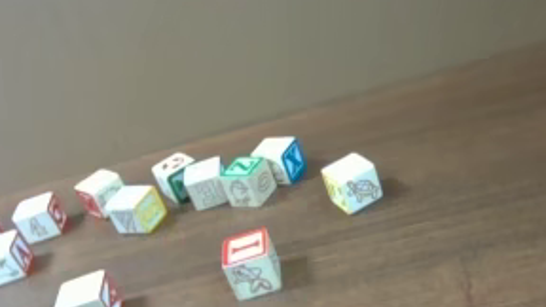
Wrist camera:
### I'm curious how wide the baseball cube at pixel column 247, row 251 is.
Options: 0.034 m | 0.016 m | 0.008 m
0.034 m

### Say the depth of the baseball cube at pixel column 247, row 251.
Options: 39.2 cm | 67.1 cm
39.2 cm

